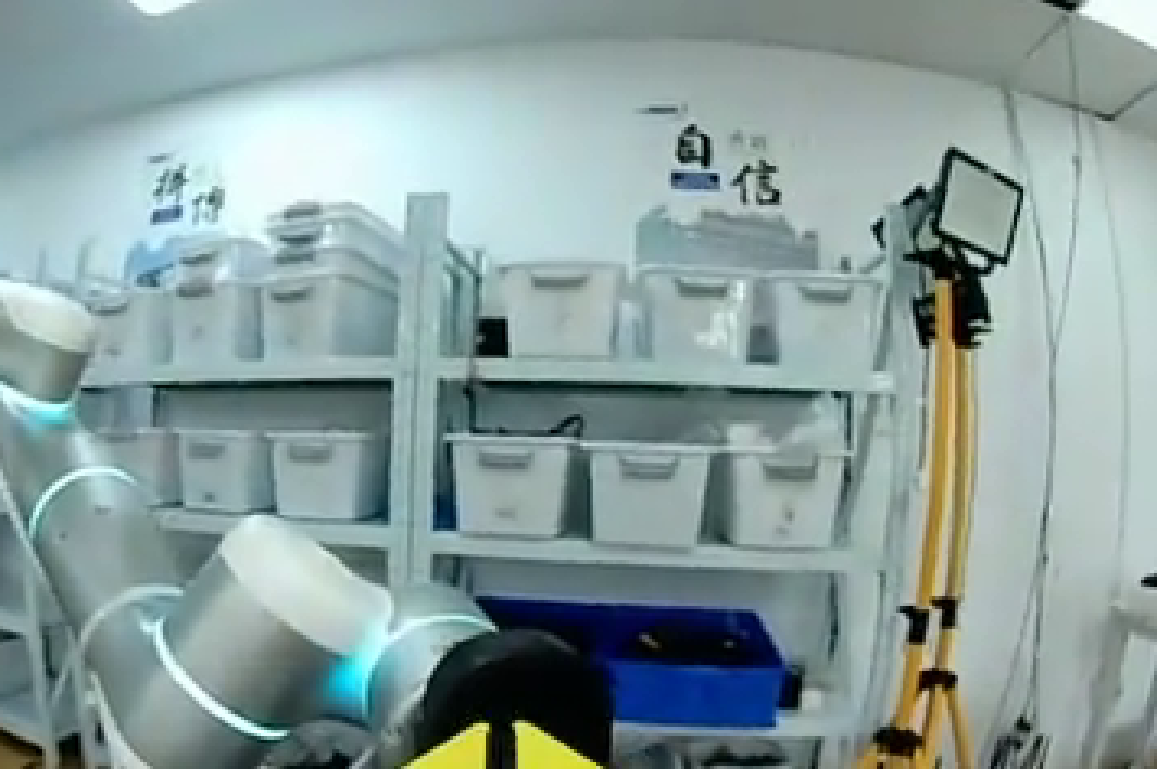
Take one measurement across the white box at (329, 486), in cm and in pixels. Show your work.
True span ≈ 23.1 cm
Edges: (329, 431), (329, 519)
Span in the image = 519 - 431 = 88 px
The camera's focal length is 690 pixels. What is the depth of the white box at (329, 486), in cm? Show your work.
Depth = focal length · true span / span in the image = 690 · 23.1 / 88 = 181.1 cm
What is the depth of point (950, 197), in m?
1.11
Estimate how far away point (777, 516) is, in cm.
146.1
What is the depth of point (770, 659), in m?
1.58
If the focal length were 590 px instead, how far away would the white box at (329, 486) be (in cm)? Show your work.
Depth = focal length · true span / span in the image = 590 · 23.1 / 88 = 154.9 cm
